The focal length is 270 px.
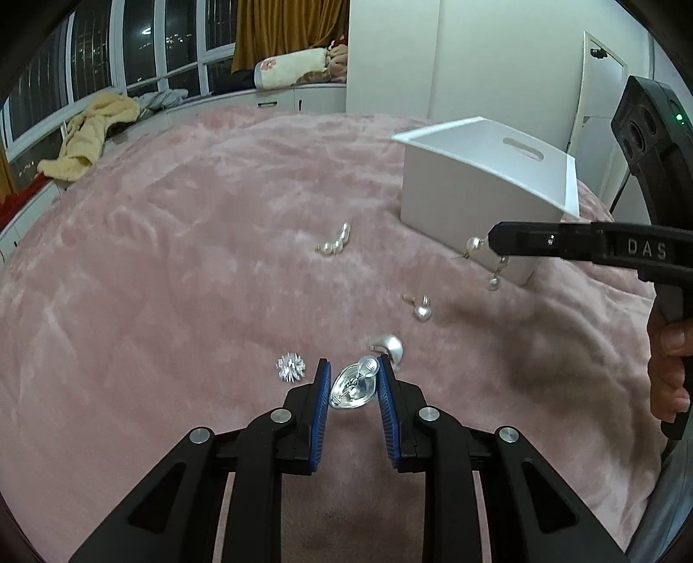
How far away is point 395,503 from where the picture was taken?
120 millimetres

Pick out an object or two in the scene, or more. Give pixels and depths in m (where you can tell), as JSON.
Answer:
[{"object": "silver leaf-shaped earring", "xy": [353, 386], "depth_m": 0.111}, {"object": "box", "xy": [468, 204], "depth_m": 0.211}, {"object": "yellow cloth", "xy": [87, 134]}, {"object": "pearl strand", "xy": [336, 243]}, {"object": "silver curved earring", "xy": [390, 344], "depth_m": 0.186}, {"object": "pearl stud earring", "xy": [420, 310], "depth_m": 0.205}]

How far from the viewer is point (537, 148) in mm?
309

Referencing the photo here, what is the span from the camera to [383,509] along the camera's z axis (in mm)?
118

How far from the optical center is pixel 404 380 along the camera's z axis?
0.560ft

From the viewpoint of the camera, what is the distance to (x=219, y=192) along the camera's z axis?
0.985 ft

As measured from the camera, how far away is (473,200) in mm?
204

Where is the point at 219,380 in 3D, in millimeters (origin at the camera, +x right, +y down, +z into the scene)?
(-88, 56, 160)

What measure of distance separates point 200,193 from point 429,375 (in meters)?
0.34

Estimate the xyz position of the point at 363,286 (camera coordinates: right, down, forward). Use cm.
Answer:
(1.2, -0.9, 22.1)

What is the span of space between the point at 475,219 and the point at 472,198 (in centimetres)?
2.2

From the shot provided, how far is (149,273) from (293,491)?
22.9 cm

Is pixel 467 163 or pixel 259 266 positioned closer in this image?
pixel 467 163

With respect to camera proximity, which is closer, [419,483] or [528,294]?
[419,483]

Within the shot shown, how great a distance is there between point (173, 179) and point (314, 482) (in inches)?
17.02

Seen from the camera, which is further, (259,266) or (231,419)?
(259,266)

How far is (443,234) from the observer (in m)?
0.25

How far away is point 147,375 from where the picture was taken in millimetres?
151
